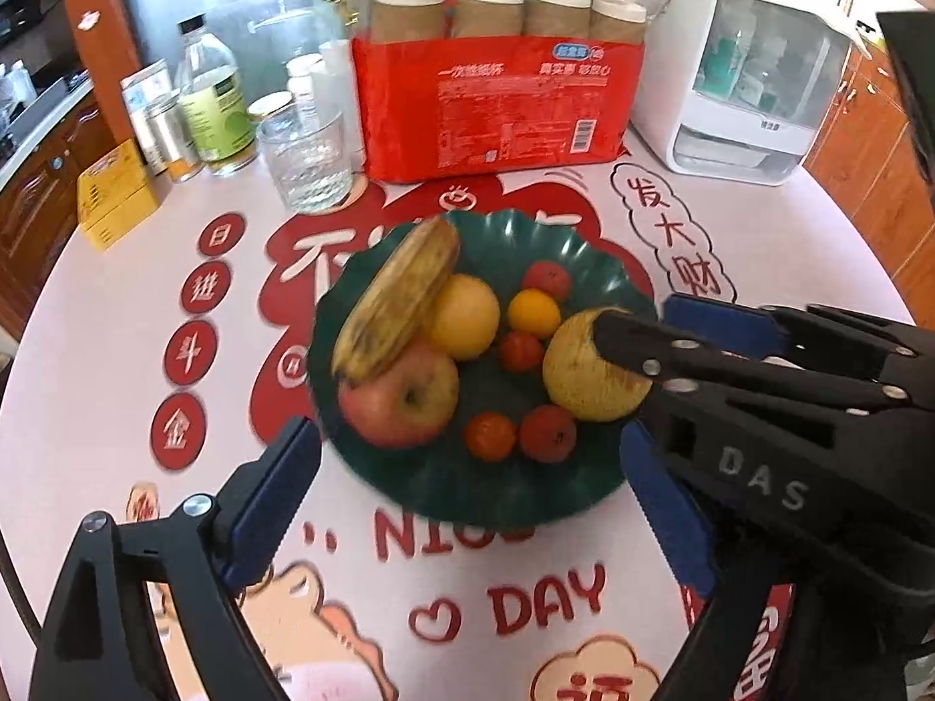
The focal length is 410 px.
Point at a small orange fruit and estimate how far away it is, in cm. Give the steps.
Position in the image: (533, 312)
Edge pixels: (528, 333), (542, 292)
Apparent size = sqrt((542 - 528)^2 + (333 - 292)^2) = 43 px
Physical size: about 2.9 cm
Distance = focal length * physical size / apparent size = 410 * 2.9 / 43 = 27.7 cm
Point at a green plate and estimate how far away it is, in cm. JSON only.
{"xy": [436, 481], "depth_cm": 22.0}
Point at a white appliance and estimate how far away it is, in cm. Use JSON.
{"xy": [748, 49], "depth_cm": 29.8}
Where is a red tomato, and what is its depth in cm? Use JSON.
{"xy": [547, 429], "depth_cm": 22.2}
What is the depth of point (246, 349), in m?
0.281
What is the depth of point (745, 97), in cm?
33.4
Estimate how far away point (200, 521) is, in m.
0.065
